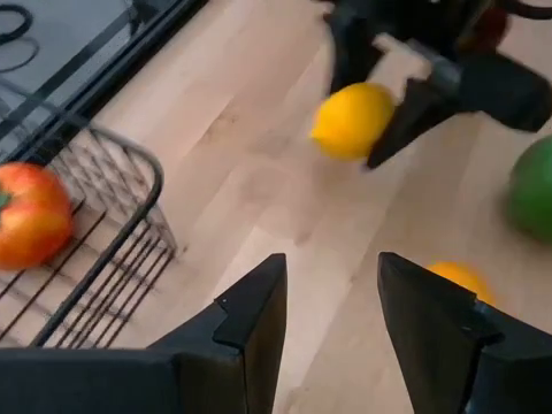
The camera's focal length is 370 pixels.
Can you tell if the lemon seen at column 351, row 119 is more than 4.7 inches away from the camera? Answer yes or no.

yes

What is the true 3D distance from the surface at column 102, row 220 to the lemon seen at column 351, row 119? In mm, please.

I'd say 230 millimetres.

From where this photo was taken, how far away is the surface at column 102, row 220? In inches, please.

Around 13 inches.

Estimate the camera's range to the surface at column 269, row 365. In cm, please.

The camera is 8 centimetres from the surface at column 269, row 365.

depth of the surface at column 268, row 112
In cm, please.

Maybe 37 centimetres.

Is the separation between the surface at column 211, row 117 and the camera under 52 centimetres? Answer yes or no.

yes

